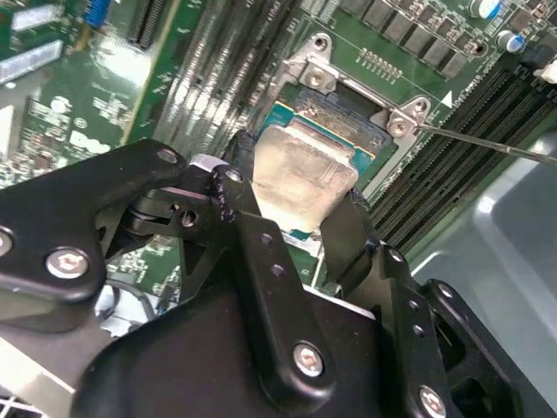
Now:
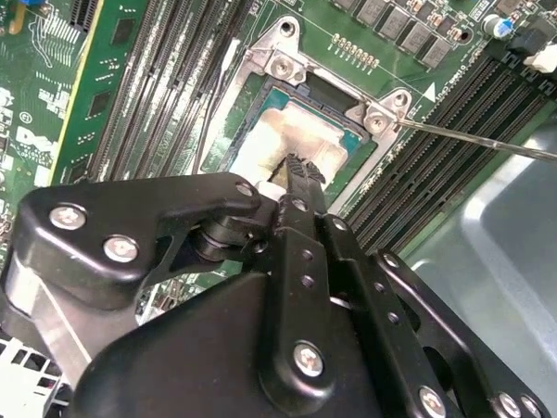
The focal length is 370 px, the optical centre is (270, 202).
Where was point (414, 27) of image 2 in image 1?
[435, 42]
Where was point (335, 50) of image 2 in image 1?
[362, 62]
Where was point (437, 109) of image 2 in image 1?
[454, 115]
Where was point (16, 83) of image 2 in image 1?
[74, 93]
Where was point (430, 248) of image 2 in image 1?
[444, 240]
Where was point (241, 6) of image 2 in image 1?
[281, 25]
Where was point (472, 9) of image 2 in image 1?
[487, 26]
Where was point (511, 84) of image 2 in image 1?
[521, 92]
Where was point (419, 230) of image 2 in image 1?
[434, 224]
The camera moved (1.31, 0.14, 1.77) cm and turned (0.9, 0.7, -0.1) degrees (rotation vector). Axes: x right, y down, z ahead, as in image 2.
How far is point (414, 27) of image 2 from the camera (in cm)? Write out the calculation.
Match in image 1: (435, 42)
Lens distortion: small
Corrected for the turn = (435, 42) rotated by (-0.9, -0.7, 0.1) degrees = (429, 50)
Shift in y = 50 - 27 = 23 px
Pixels from centre = 50 - 202 = -152 px
Depth = (focal length · move down - pixels from centre · move ahead) / shift = (370 · 0.14 - (-152) · 1.77) / 23 = (51.8 - (-269.04)) / 23 = 320.84 / 23 = 13.9 cm
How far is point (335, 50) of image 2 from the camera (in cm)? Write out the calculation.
Match in image 1: (362, 62)
Lens distortion: small
Corrected for the turn = (362, 62) rotated by (-0.9, -0.7, 0.1) degrees = (357, 69)
Shift in x = 357 - 335 = 22 px
Pixels from centre = 357 - 270 = 87 px
Depth = (focal length · move right - pixels from centre · move ahead) / shift = (370 · 1.31 - 87 · 1.77) / 22 = (484.7 - 153.99) / 22 = 330.71 / 22 = 15.0 cm
